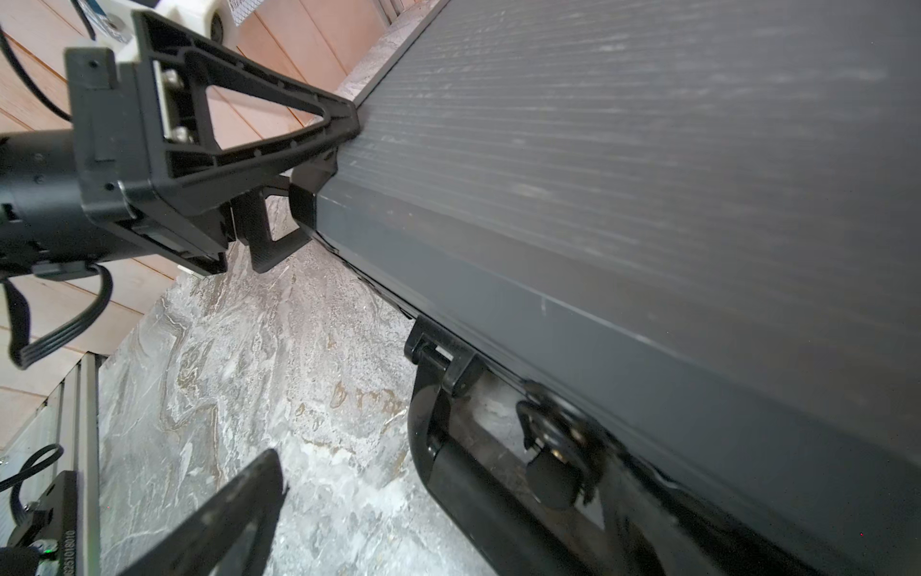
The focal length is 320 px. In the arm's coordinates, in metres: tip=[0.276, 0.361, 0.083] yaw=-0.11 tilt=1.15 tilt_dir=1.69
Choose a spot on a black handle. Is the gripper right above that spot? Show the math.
Black handle: pixel (474, 488)
Going straight down, the gripper lands at: (498, 486)
Error right in the image ≈ -0.010 m
Error up in the image ≈ -0.001 m
Image right, in the arm's axes = (cos(yaw), sin(yaw)) = (cos(-0.11), sin(-0.11)) = (0.994, -0.110)
Image up, in the arm's axes = (-sin(yaw), cos(yaw)) = (0.110, 0.994)
Move = error right × image right + error up × image up = -0.010 × (0.994, -0.110) + (-0.001) × (0.110, 0.994) = (-0.010, 0.000) m
Target = tip + move = (0.276, 0.361) + (-0.010, 0.000) = (0.266, 0.361) m
Length of the move = √((-0.010)² + 0.000²) = 0.010 m
Lined up (within 0.02 m)? 0.010 < 0.02, so yes
